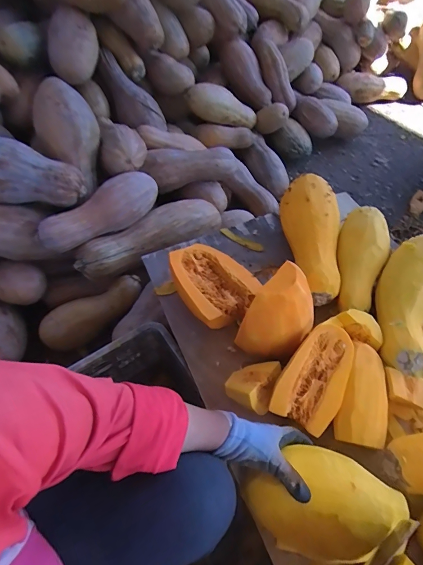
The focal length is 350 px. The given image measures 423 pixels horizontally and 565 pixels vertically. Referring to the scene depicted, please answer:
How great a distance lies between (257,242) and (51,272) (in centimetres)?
56.7

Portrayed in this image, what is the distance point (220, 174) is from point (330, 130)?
2.064 feet

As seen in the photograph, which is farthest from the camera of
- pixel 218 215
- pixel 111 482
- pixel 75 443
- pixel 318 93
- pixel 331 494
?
pixel 318 93

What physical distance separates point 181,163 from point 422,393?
32.60 inches

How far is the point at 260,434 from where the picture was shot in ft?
1.59

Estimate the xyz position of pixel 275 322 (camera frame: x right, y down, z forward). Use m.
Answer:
(0.108, 0.067, 0.592)

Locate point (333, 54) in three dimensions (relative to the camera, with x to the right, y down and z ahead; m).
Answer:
(0.595, -1.114, 1.714)

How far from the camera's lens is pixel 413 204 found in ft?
4.40

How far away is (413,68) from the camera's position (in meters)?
1.79

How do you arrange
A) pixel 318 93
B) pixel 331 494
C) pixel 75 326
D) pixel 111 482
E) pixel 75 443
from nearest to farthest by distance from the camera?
1. pixel 75 443
2. pixel 111 482
3. pixel 331 494
4. pixel 75 326
5. pixel 318 93

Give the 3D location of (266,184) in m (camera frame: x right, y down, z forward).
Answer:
(0.199, -0.354, 1.267)

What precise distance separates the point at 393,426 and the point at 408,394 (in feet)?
0.20

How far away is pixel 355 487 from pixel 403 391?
221mm

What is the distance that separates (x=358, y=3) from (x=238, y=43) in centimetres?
71.2

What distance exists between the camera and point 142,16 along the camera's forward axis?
1.15 metres

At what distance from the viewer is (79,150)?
878 millimetres

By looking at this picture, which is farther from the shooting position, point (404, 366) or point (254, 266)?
point (254, 266)

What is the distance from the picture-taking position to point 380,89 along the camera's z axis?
169.7cm

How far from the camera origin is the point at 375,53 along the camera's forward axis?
5.618 feet

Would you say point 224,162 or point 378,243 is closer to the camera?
point 378,243

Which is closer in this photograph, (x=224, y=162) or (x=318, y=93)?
(x=224, y=162)

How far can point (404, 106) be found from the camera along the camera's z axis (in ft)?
5.68

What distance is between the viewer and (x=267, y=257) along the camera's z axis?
2.849 feet
